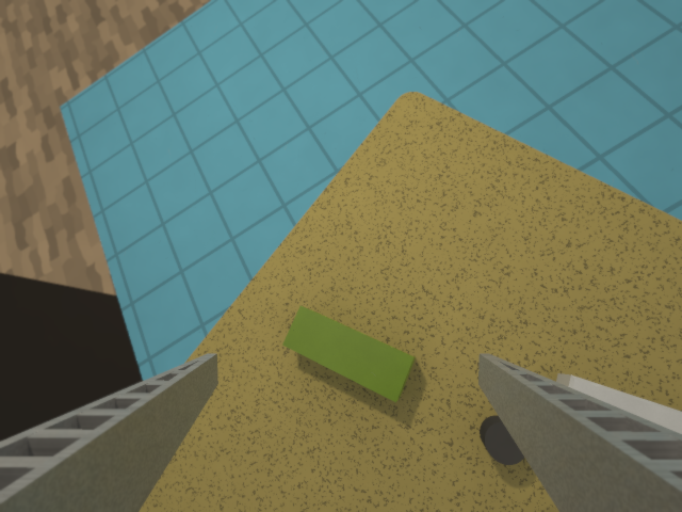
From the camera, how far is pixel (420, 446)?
22.2 cm
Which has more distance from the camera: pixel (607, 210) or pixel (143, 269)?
Pixel (143, 269)
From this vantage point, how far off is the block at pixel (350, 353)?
22.2 cm
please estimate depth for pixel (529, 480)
20.4 cm
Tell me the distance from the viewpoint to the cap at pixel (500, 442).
19.3 cm
